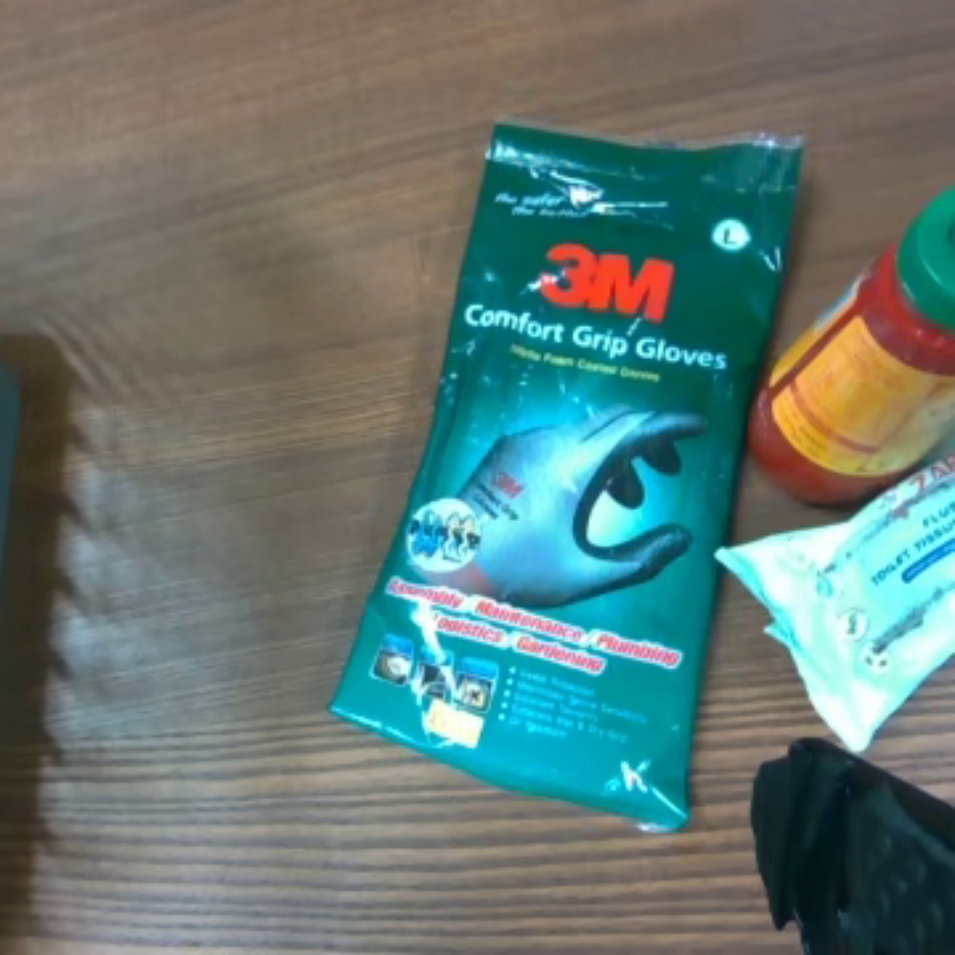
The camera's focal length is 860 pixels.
### Along the tool's pointing axis, how far past the tip is the bottle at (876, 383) (cm)? Digits only.
17.6

### Is the gripper to the left of the white packet in the image?
Yep

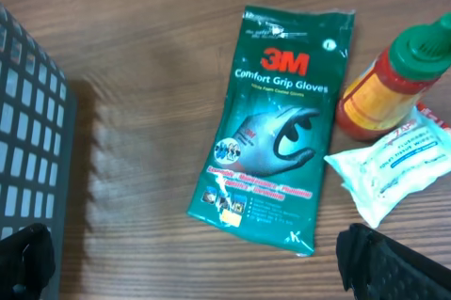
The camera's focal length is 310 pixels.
### Along the tool's pointing axis, how far past the tip is the white packet (cm)? Digits only.
18.6

### Is the gripper to the left of the bottle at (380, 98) in the image?
Yep

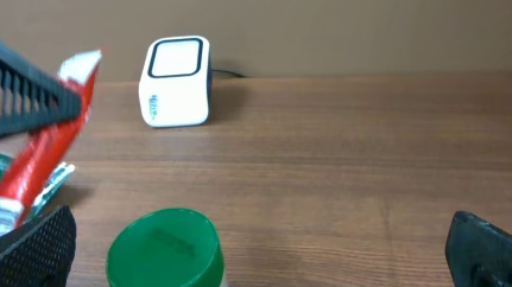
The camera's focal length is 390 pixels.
### Along the tool's pointing axis, how far past the tip is the green ribbed lid (cm)? Digits only.
8.1

### Is the gripper to the left of the green ribbed lid in the image?
Nope

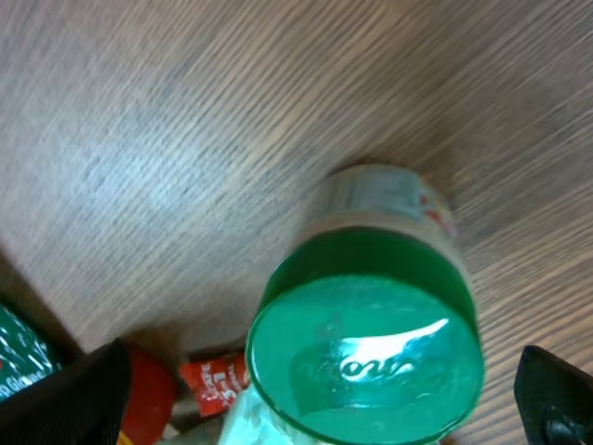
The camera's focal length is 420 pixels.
### Along the tool's pointing axis, how far past the tip is the green ribbed lid (cm)? Digits only.
1.2

### Is the gripper to the left of the green ribbed lid in the image?
Yep

